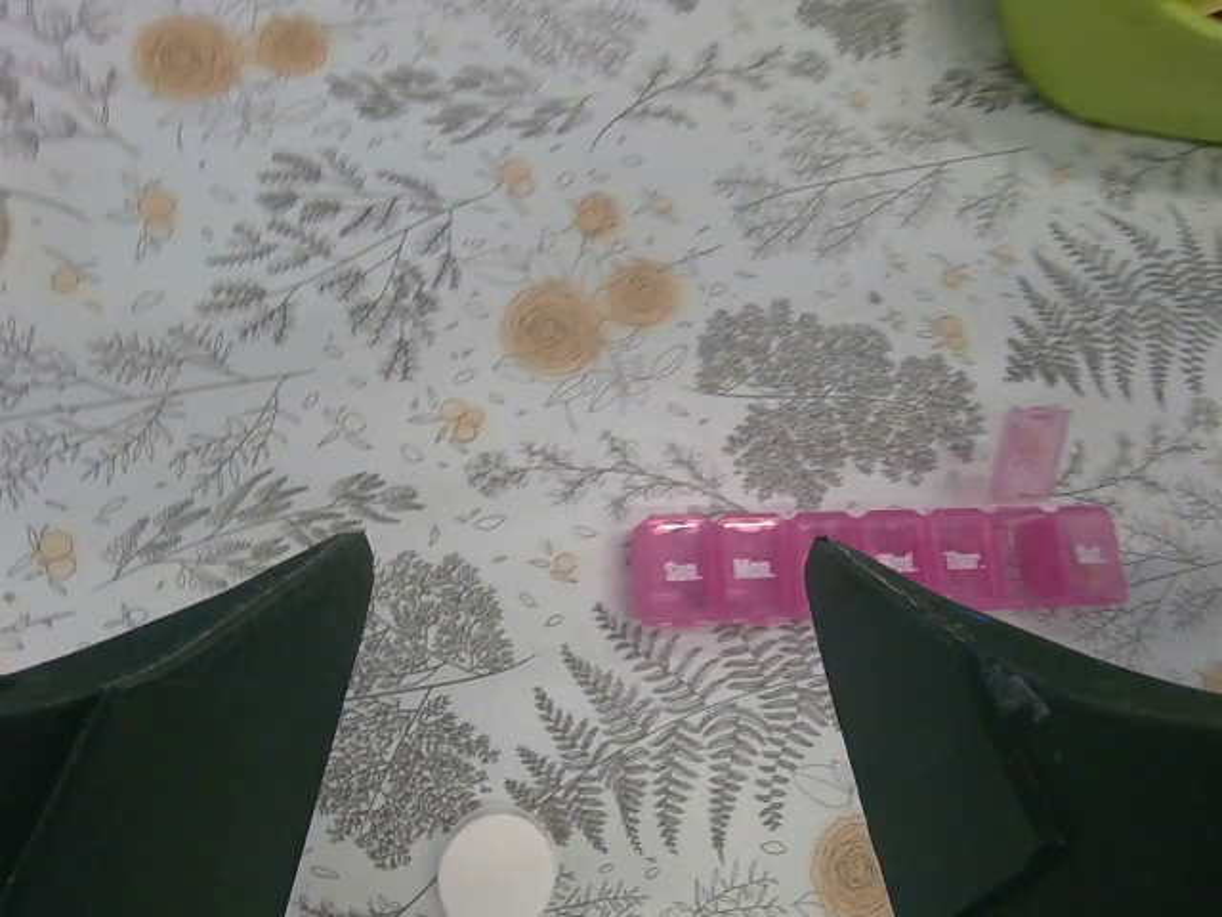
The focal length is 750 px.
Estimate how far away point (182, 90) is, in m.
0.294
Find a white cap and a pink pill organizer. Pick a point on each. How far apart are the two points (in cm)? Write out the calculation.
White cap: at (499, 860), depth ≈ 24.7 cm
Pink pill organizer: at (701, 568), depth ≈ 26.6 cm
Gap across the image ≈ 11.7 cm
Depth gap = 26.6 - 24.7 = 1.9 cm
Distance = sqrt(gap across the image^2 + depth gap^2) = sqrt(11.7^2 + 1.9^2) = 11.9 cm
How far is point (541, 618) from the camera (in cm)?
27.5
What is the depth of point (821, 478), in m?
0.306
